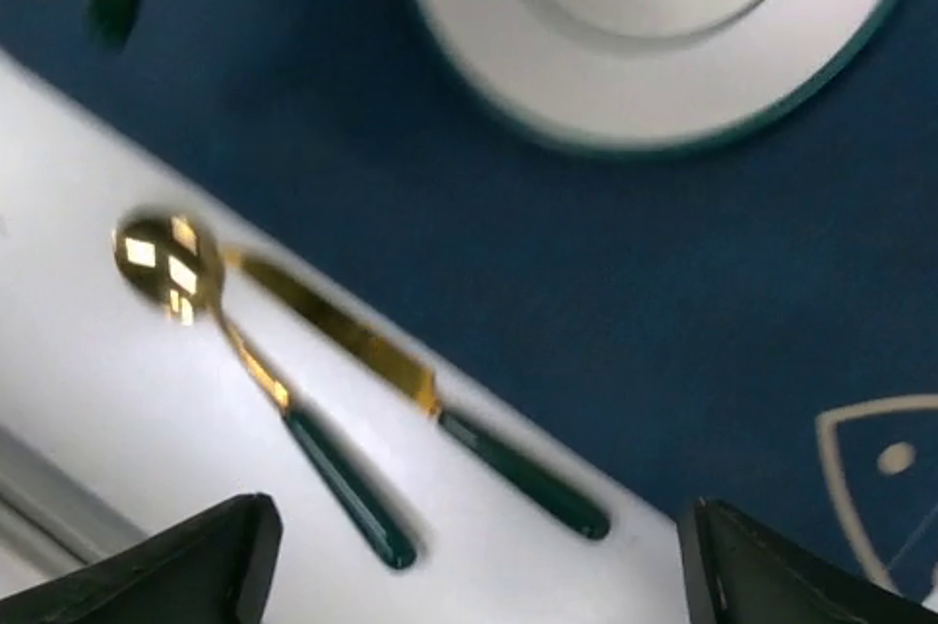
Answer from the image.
From the fingertips, the distance to the knife located at (386, 359) comes to 17.2 centimetres.
Relative to the gripper, the placemat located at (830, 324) is on the right.
In the pointing direction, the distance still to close between the jaws and the placemat is 12.4 centimetres.
